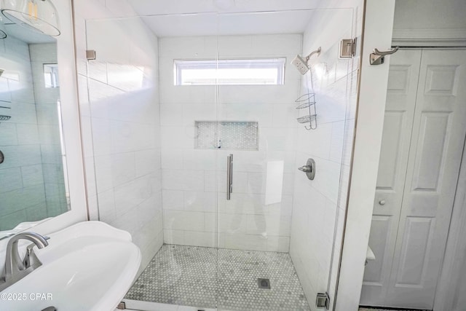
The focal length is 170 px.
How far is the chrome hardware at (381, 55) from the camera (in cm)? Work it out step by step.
Endpoints: (369, 54), (396, 51)
Actual span ≈ 14.0 cm
Span in pixels = √((396 − 369)² + (54 − 51)²) = 27 px
Distance from the camera = focal length × actual span / span in pixels = 170 × 14.0 / 27 = 88.1 cm
